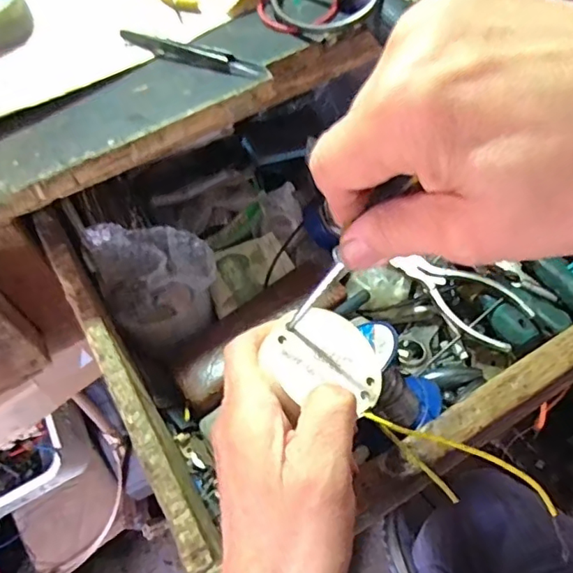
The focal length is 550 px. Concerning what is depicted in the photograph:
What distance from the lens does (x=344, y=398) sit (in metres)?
0.235

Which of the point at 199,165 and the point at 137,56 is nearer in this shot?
the point at 137,56

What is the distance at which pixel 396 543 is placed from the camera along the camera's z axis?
0.865 metres

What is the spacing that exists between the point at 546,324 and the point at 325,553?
0.900 feet

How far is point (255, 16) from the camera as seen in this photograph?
37.7 centimetres

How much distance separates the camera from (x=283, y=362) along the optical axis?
0.875ft

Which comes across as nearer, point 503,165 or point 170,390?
point 503,165

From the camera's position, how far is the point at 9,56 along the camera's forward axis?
37.1cm

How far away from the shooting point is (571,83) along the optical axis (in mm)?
145

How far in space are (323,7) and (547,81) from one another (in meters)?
0.280

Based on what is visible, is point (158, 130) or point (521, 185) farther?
point (158, 130)

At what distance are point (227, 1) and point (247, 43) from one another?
0.168ft

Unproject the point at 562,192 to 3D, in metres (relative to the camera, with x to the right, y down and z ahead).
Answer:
(0.076, -0.026, 0.150)

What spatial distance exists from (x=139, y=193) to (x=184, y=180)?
0.131 feet

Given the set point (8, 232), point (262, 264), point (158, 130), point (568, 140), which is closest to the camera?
point (568, 140)

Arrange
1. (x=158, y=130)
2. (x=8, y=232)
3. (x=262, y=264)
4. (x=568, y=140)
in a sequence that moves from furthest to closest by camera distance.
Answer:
(x=262, y=264), (x=8, y=232), (x=158, y=130), (x=568, y=140)

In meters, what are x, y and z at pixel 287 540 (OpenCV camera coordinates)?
(0.000, 0.103, 0.224)

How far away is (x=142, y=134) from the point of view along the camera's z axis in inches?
12.83

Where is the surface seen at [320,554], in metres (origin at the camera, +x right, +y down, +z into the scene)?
(0.014, 0.107, 0.219)

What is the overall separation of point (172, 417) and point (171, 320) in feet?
0.242

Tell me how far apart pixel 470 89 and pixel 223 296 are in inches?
12.84

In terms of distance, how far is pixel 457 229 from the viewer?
0.552ft

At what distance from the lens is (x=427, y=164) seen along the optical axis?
0.160 metres
